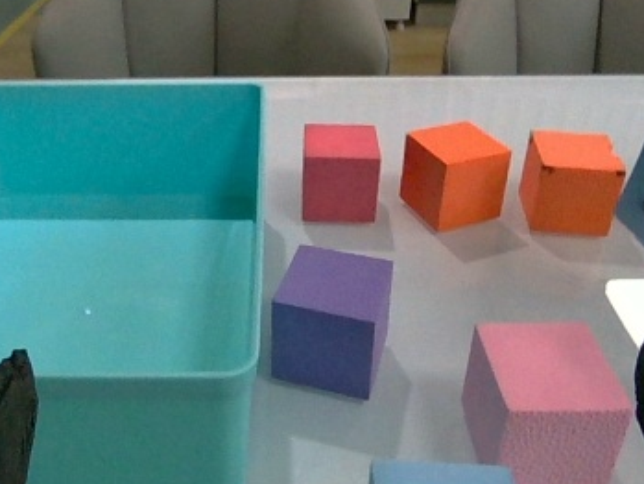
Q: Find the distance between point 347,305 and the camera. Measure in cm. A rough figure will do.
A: 41 centimetres.
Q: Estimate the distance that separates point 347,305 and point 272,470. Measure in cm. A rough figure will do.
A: 10 centimetres.
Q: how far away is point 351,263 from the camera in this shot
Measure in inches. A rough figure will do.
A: 18 inches.
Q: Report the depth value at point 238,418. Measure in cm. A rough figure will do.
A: 33 centimetres.
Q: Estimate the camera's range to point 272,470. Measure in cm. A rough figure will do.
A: 40 centimetres.
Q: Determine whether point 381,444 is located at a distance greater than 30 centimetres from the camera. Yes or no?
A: Yes.
